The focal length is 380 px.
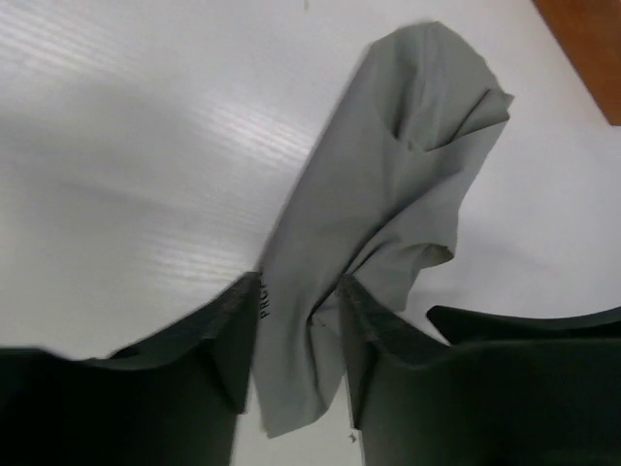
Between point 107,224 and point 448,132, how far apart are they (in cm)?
22.4

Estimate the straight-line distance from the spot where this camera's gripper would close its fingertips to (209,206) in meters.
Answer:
0.079

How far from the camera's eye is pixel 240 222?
8.40 inches

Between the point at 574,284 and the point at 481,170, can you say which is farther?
the point at 574,284

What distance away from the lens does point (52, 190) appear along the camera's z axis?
0.165 meters

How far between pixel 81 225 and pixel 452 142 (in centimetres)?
23.3

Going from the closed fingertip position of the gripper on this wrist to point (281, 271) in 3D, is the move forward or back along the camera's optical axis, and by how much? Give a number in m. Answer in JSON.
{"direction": "forward", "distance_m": 0.087}

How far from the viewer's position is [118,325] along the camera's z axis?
0.645ft

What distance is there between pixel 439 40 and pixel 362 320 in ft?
0.718

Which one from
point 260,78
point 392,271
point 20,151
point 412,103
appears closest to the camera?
point 20,151

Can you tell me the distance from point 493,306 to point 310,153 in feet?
0.859

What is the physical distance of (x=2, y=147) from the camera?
15.2cm

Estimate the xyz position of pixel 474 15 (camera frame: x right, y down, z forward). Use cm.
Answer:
(10.8, -14.9, 25.1)

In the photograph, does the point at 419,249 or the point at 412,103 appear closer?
the point at 412,103

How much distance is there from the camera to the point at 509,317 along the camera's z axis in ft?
0.833

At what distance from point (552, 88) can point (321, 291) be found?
0.262m

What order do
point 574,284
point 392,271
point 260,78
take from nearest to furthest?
1. point 260,78
2. point 392,271
3. point 574,284

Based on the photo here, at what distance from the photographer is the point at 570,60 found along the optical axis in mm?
316

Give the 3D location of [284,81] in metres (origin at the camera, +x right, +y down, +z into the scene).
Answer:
(-0.015, -0.084, 0.201)

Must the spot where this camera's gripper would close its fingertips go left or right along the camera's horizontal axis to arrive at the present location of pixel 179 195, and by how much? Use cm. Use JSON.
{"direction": "left", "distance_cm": 6.2}

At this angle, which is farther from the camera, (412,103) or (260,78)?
(412,103)

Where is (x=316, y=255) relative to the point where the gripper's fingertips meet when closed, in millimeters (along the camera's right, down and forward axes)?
(8, -5, 98)

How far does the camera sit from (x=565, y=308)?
0.457 metres

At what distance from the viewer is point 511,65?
0.930 feet

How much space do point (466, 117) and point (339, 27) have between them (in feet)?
0.397

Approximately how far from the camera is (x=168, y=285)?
0.204 m

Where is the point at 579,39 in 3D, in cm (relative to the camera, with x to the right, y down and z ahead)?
(20.5, -15.3, 29.0)
